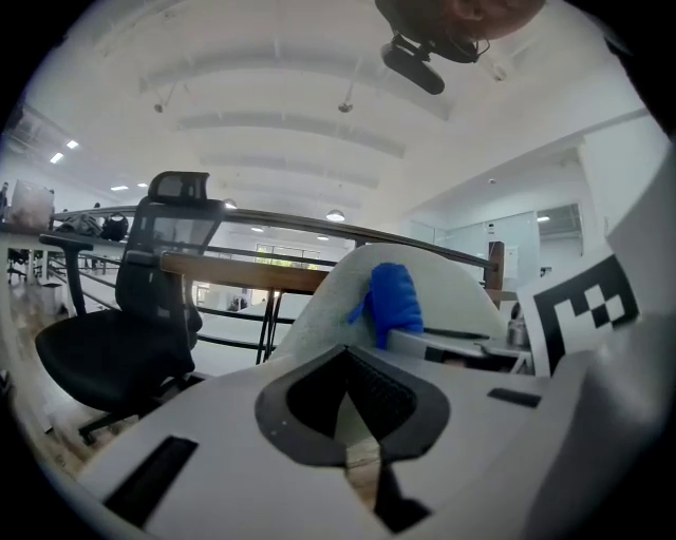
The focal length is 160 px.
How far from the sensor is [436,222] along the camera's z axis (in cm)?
377.7

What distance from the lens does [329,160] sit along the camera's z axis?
11.859ft

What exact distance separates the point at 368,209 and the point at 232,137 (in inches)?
170.74

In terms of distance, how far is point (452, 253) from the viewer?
1.069 m

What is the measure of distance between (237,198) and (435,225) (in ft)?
21.807

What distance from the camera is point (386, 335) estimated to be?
15.7cm

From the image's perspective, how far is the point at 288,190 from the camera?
4.837m

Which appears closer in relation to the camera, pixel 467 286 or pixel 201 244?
pixel 467 286

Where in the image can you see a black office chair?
(127, 327)

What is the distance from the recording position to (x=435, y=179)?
219.5 centimetres

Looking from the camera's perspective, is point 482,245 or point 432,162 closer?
point 432,162

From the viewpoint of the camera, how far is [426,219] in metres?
3.759

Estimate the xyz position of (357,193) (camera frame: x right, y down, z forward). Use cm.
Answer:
(57.0, -243.6, 485.0)

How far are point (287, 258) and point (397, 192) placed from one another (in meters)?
3.444

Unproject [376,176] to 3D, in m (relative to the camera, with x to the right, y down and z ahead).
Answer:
(1.017, -2.566, 4.015)

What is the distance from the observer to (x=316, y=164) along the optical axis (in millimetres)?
3749

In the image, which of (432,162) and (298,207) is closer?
(432,162)

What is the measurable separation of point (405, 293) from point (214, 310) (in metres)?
1.004
